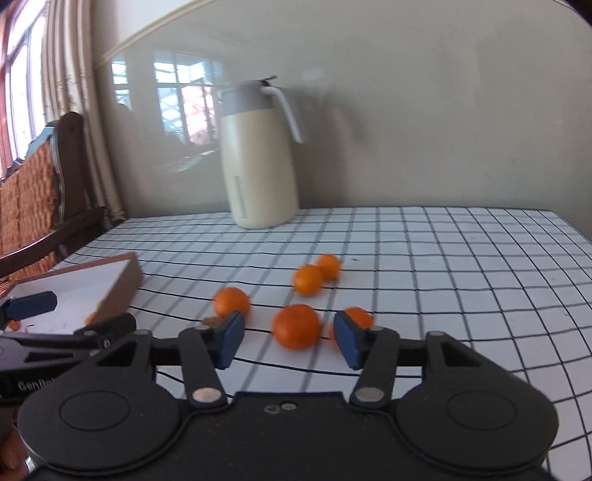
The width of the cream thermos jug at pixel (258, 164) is 12.9 cm.
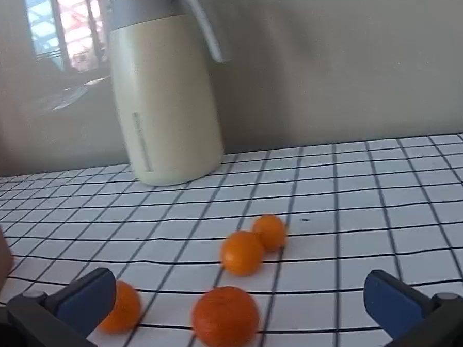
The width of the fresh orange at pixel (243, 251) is 3.3 cm.
